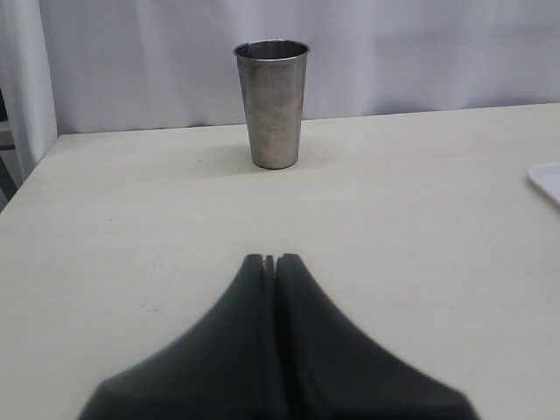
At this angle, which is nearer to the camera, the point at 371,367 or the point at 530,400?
the point at 371,367

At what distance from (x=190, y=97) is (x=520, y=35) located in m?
0.508

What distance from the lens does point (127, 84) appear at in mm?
631

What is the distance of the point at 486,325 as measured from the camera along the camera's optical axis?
332 mm

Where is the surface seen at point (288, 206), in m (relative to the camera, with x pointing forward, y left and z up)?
(0.478, -0.011, -0.018)

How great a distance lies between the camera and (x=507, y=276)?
0.375 meters

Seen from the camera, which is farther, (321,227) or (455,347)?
(321,227)

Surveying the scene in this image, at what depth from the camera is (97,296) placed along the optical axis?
37.1 centimetres

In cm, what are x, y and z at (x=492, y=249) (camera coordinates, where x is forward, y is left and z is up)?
(40.6, -20.0, -5.6)

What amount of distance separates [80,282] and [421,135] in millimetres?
479

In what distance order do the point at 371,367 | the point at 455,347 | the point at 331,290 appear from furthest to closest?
the point at 331,290 → the point at 455,347 → the point at 371,367

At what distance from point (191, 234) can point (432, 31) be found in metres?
0.468

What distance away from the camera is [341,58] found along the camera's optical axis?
646 millimetres

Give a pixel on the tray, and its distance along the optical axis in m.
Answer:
(548, 179), 0.504 m

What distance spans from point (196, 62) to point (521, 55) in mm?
499

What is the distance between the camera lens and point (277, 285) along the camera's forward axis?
0.098 metres

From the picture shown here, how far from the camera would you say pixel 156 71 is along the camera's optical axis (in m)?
0.624

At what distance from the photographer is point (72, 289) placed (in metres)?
0.379

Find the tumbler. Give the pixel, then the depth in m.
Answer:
[273,101], 0.493 m
